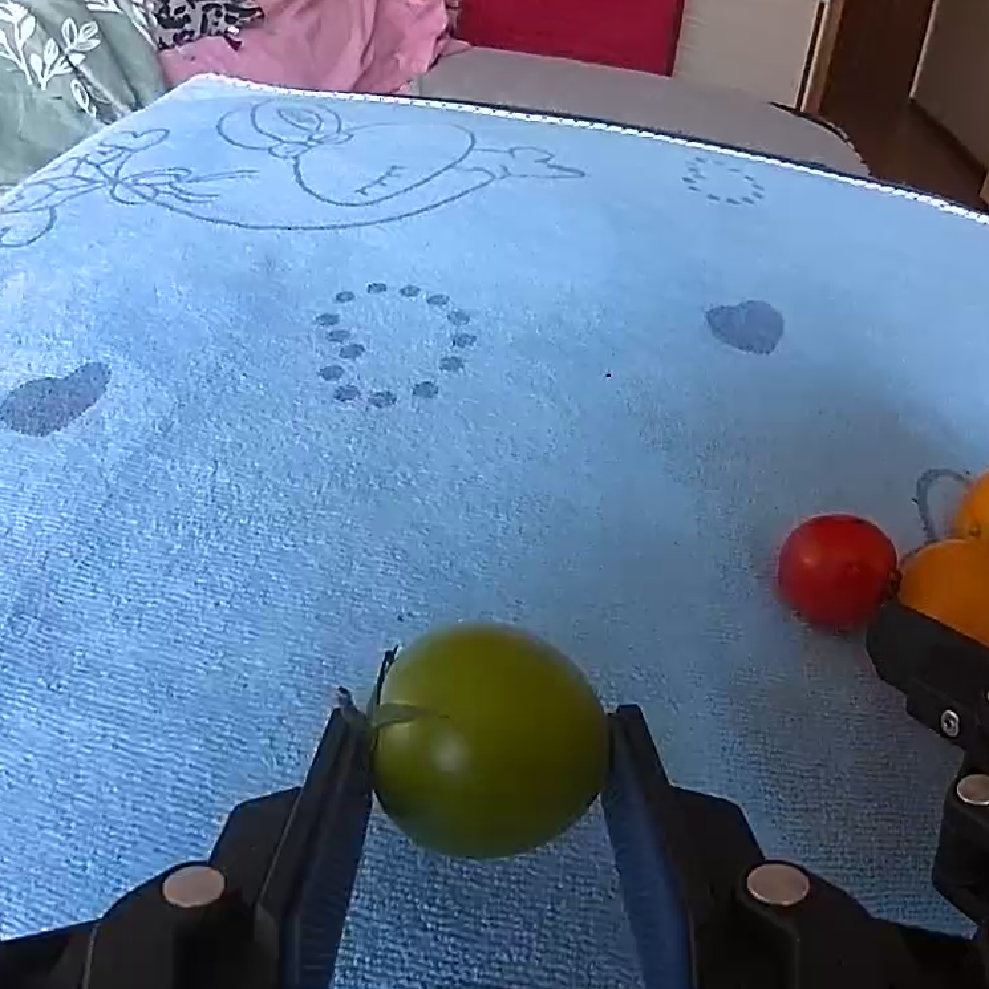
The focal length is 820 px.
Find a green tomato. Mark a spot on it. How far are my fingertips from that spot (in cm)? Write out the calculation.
Where the fingertips would meet: at (484, 735), depth ≈ 13.1 cm
Green tomato: at (497, 750), depth ≈ 10.2 cm
Forward = object depth - fingertip depth = 10.2 - 13.1 = -2.9 cm
Right of the fingertips ≈ 0.2 cm
Down from the fingertips ≈ -0.6 cm
Distance = √(forward² + right² + down²) = √((-2.9)² + 0.2² + (-0.6)²) = 3.0 cm
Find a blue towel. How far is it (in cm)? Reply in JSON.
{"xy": [283, 385], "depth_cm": 23.3}
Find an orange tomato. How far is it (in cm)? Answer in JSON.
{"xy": [955, 583], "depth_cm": 16.7}
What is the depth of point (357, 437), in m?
0.218
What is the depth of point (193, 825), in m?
0.137
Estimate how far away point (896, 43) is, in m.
4.105
